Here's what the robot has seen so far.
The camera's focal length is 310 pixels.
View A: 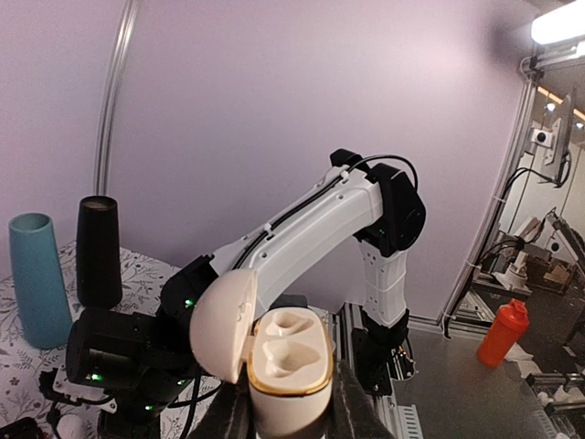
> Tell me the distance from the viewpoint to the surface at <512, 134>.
approximately 614 mm
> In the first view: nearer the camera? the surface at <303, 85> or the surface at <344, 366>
the surface at <344, 366>
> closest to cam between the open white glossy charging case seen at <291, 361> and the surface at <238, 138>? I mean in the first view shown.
the open white glossy charging case seen at <291, 361>
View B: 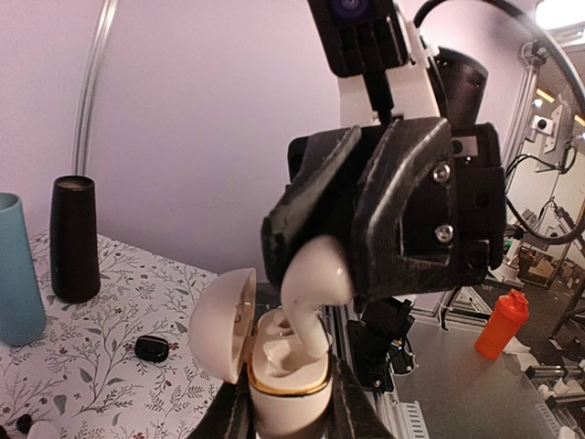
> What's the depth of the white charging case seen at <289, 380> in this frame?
approximately 66 mm
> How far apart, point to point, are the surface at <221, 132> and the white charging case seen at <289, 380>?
approximately 648 mm
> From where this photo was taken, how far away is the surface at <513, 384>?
approximately 513 mm
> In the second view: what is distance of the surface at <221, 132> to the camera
approximately 657 mm
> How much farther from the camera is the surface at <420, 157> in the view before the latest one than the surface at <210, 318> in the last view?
596 mm
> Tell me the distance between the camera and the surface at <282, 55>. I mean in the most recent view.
approximately 599 mm
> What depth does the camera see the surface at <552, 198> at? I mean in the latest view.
approximately 620 mm
